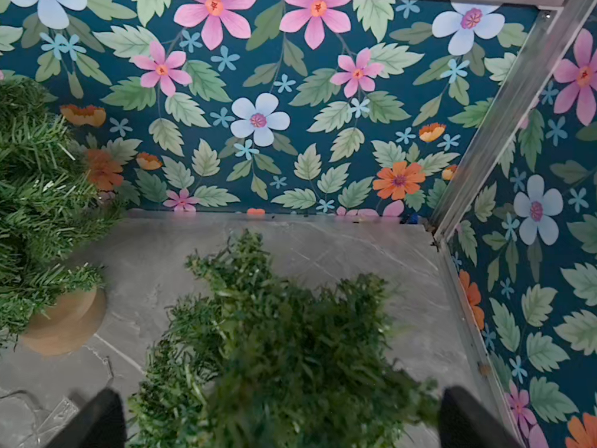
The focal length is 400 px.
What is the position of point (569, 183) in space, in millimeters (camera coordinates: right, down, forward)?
(314, -46, 484)

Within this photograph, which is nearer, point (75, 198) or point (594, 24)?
point (75, 198)

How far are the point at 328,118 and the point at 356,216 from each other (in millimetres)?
216

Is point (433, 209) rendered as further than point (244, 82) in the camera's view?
Yes

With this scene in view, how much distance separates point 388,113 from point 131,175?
0.410 m

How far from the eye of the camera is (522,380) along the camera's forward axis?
58.5cm

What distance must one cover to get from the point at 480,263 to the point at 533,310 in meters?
0.113

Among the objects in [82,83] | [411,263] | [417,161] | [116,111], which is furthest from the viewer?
[411,263]

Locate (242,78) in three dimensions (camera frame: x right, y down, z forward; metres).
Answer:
(-0.073, -0.179, 0.501)

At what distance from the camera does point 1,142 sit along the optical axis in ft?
1.008

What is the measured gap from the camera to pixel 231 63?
485mm

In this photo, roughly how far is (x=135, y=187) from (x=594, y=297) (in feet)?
2.075

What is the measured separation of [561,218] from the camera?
500 mm

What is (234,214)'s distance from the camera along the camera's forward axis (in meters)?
0.692

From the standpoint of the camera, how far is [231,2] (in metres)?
0.427

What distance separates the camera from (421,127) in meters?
0.578

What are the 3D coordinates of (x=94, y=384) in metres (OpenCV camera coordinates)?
(-0.262, 0.189, 0.509)

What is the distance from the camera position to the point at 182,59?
18.82 inches

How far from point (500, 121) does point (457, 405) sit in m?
0.533

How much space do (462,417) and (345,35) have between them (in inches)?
17.70

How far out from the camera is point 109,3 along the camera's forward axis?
420 millimetres

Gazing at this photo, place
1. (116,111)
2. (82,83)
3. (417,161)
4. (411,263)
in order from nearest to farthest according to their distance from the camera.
(82,83) → (116,111) → (417,161) → (411,263)
